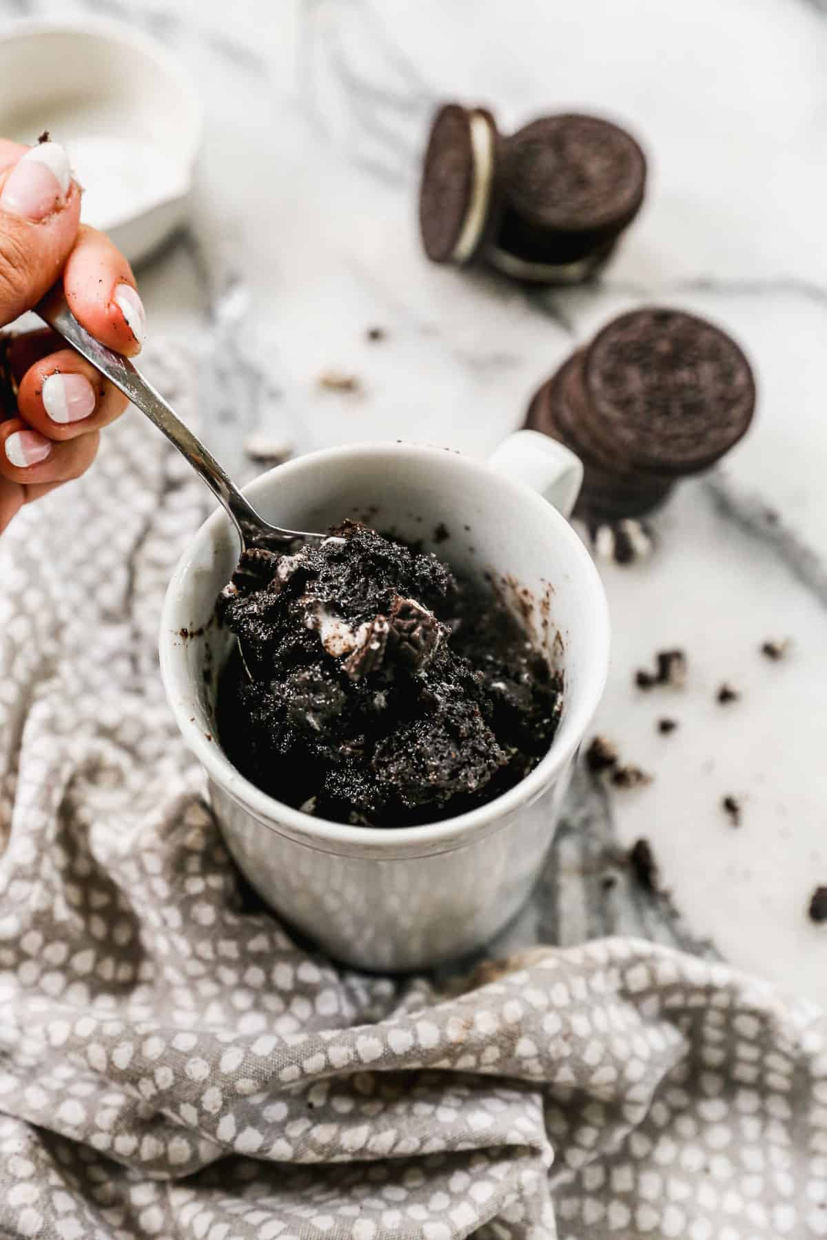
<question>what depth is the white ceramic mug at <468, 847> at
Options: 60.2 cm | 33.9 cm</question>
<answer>33.9 cm</answer>
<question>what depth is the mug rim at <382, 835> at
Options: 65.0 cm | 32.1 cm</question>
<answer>32.1 cm</answer>
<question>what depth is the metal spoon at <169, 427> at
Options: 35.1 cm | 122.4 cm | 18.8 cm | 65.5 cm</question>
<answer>35.1 cm</answer>
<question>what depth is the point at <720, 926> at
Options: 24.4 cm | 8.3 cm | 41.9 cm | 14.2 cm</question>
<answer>41.9 cm</answer>
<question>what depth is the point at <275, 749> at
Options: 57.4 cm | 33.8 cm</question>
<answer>33.8 cm</answer>
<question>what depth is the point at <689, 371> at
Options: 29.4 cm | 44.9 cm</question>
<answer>44.9 cm</answer>
